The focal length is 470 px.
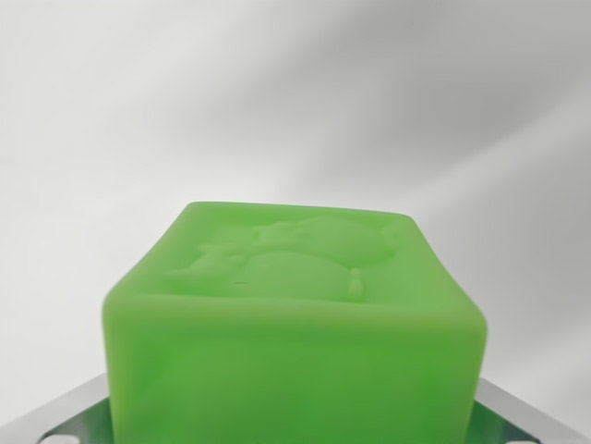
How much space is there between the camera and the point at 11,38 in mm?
227

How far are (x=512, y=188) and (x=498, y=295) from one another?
6.2cm

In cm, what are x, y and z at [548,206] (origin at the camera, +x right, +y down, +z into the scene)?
(13.1, -0.9, 25.2)

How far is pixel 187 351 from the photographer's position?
69 mm

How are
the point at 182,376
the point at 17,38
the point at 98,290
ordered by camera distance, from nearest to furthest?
the point at 182,376 < the point at 17,38 < the point at 98,290

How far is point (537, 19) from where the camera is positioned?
22.4 centimetres

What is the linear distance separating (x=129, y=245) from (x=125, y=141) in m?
0.057

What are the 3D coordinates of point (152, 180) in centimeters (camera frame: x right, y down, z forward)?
(-7.9, -2.3, 24.8)

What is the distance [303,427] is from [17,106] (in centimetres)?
23.5

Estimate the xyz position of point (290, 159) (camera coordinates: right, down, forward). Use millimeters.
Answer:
(-6, -33, 244)

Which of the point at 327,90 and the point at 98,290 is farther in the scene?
the point at 98,290

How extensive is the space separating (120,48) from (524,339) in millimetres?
270

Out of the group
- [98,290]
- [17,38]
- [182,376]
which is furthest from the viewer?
[98,290]

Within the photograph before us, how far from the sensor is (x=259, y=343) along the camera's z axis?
6.9cm

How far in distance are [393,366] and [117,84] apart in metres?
0.214

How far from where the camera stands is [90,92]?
0.770ft

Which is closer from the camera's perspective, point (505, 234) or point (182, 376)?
point (182, 376)

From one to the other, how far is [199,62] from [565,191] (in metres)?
0.200

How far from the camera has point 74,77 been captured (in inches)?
9.15

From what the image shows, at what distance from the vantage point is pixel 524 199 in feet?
0.822

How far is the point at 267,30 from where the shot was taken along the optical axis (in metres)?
0.226

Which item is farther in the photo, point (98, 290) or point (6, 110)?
point (98, 290)

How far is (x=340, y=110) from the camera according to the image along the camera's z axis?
0.237 meters
